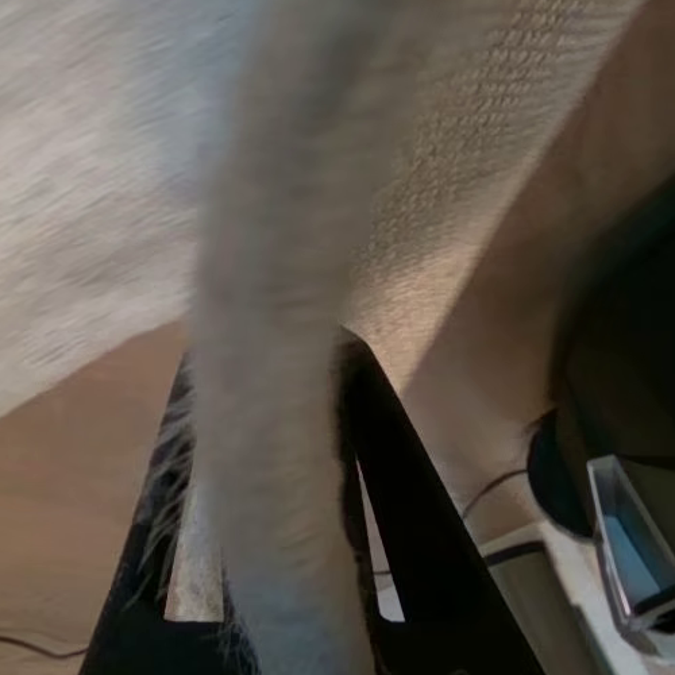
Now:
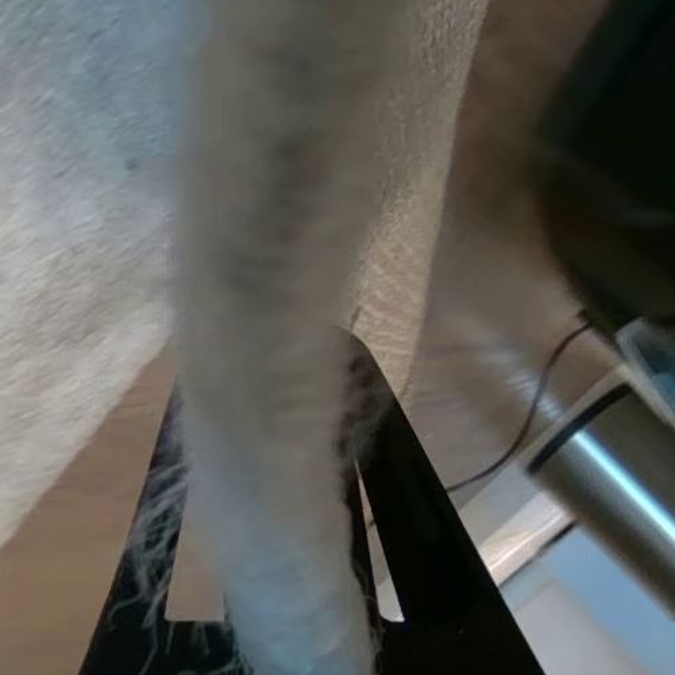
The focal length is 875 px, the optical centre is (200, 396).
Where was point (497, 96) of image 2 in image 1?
[533, 215]
